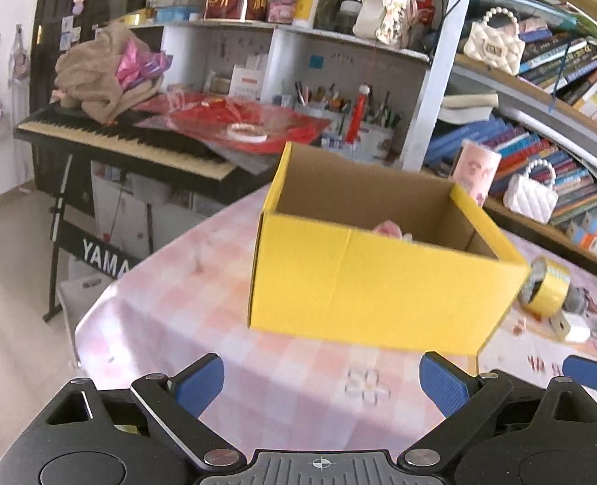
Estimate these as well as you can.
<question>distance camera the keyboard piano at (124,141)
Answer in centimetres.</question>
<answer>67.2</answer>
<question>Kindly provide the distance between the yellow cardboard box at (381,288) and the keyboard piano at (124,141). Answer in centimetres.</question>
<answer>66.3</answer>
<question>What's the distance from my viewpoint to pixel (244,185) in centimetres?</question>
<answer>56.1</answer>
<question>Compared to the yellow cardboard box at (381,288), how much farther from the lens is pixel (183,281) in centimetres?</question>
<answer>7.1</answer>
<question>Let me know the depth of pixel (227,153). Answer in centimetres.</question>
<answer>56.6</answer>
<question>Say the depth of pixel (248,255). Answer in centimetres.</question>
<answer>40.3</answer>
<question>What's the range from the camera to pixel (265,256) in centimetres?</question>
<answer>26.0</answer>
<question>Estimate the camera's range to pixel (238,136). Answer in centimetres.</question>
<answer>62.3</answer>
